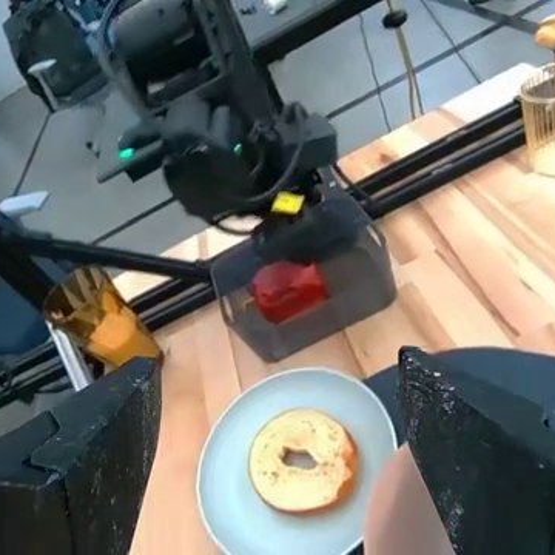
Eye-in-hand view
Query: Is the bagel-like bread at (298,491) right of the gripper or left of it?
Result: I'd say right.
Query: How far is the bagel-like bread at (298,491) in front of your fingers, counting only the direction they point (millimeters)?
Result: Still 247 millimeters.
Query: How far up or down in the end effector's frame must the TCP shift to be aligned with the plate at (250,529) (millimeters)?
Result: The TCP, moving up or down in the gripper's frame to center on the plate at (250,529), needs to go 309 millimeters down.
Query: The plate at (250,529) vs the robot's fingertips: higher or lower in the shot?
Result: In the shot, the plate at (250,529) appears lower than the robot's fingertips.
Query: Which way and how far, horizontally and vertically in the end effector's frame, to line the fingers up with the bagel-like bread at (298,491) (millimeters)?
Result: It's 43 millimeters right and 269 millimeters down in the gripper's frame.
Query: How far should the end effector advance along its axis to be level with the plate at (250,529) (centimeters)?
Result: It's 24.2 centimeters.
